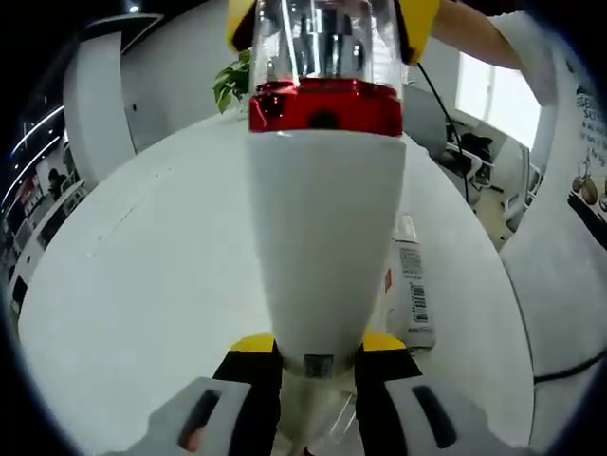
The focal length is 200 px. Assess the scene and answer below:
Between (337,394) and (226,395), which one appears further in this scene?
(337,394)

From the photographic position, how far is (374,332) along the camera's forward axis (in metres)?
0.10

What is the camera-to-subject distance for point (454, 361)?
0.10 m

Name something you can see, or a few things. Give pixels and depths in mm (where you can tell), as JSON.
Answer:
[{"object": "tube", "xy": [413, 285], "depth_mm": 117}, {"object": "white table", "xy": [142, 285]}]

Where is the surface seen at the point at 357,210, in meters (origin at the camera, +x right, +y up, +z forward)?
(0.010, 0.007, 0.043)

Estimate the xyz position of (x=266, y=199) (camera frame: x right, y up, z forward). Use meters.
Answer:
(-0.011, 0.009, 0.044)

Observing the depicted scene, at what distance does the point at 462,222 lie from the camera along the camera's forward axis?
0.21 metres

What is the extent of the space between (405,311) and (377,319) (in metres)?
0.03

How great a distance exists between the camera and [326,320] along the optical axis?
62 millimetres

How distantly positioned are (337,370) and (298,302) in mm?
55

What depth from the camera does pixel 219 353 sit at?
11.1 cm

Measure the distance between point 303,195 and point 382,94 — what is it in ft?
0.10

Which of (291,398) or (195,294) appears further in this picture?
(195,294)

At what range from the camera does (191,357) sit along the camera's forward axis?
0.346 ft

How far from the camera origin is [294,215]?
44 mm

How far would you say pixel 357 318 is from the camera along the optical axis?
6.6cm

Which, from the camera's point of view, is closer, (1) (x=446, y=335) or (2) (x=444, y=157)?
(1) (x=446, y=335)

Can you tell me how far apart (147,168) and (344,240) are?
0.64 m
